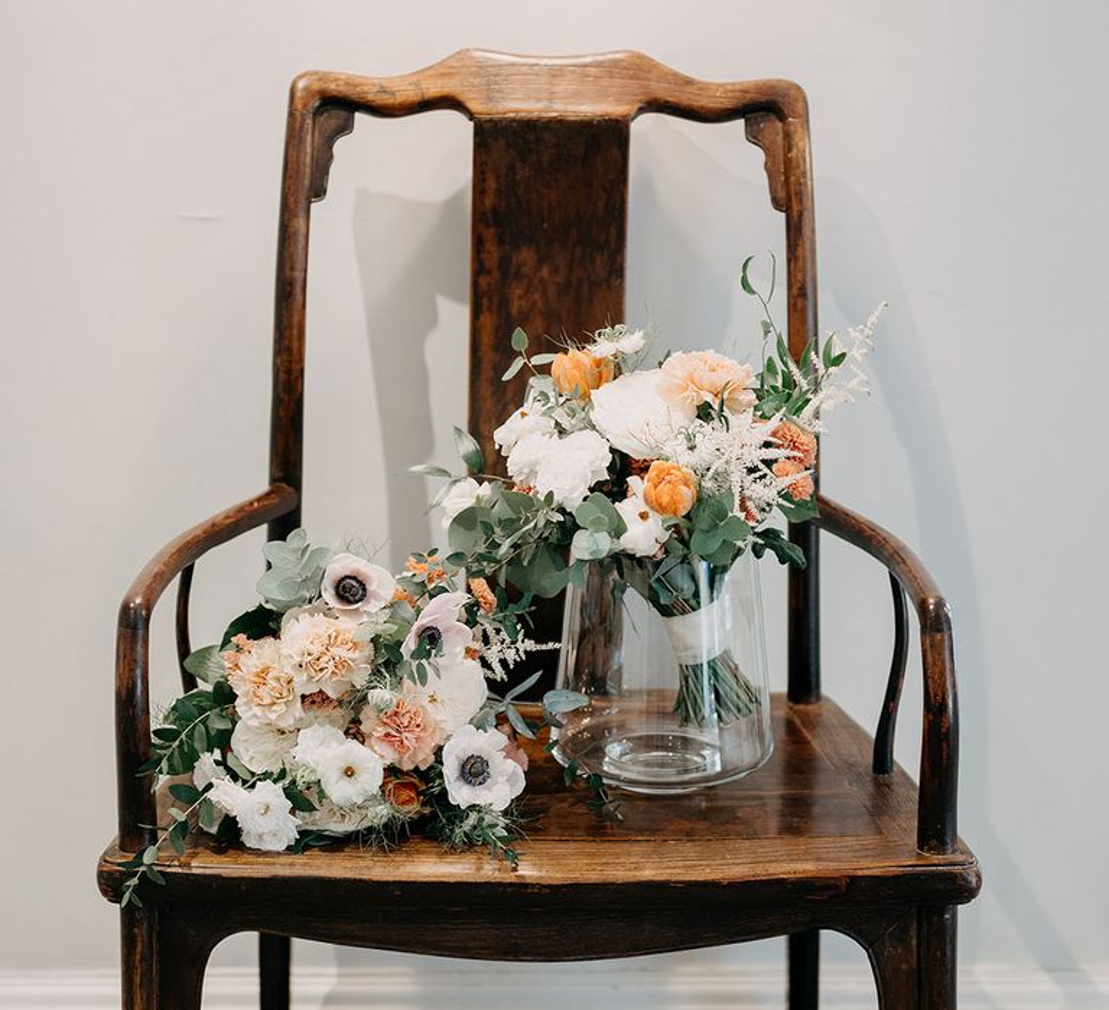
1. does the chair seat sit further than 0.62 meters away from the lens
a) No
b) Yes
b
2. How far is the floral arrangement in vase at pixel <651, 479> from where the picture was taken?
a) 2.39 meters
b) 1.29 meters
b
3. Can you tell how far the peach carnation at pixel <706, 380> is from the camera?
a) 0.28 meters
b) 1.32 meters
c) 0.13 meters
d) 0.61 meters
b
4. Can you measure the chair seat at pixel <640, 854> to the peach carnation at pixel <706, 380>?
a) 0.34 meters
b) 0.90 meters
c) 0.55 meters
a
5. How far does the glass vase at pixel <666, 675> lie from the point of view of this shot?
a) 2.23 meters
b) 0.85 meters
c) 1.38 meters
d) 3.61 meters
c
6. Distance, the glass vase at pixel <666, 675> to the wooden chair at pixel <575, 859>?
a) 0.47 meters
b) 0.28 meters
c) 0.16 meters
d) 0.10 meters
c
